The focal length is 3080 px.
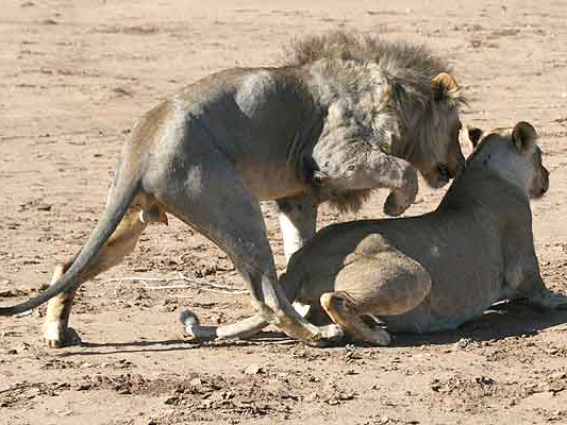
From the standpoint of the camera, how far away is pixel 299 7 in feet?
145

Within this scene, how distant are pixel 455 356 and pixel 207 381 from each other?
1.50m

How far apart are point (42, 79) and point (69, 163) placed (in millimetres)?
7071

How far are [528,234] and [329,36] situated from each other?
156cm

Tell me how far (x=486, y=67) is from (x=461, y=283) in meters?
19.5

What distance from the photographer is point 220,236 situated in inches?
604

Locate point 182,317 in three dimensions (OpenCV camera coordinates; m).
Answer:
(-0.54, 0.56, 16.44)

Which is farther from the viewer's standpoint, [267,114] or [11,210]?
[11,210]

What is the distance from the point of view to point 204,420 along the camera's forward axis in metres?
13.2

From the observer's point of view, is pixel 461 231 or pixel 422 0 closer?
pixel 461 231

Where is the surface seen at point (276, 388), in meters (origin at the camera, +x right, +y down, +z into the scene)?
(-0.03, 0.80, 14.09)

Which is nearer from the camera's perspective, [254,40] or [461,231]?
[461,231]

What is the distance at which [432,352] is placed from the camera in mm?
15370

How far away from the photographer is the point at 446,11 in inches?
1714

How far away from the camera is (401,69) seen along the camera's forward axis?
16.6 m

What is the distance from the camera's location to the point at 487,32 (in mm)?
40103

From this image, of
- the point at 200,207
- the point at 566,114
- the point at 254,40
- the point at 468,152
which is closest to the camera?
the point at 200,207

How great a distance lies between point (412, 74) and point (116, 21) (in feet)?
85.5

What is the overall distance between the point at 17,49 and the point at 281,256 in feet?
55.6

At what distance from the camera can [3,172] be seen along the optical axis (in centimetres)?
2601

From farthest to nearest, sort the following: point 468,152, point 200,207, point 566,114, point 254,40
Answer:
1. point 254,40
2. point 566,114
3. point 468,152
4. point 200,207

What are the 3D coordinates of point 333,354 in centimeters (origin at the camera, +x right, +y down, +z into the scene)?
(25, 70, 1530)

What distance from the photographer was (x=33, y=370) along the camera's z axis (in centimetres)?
1489
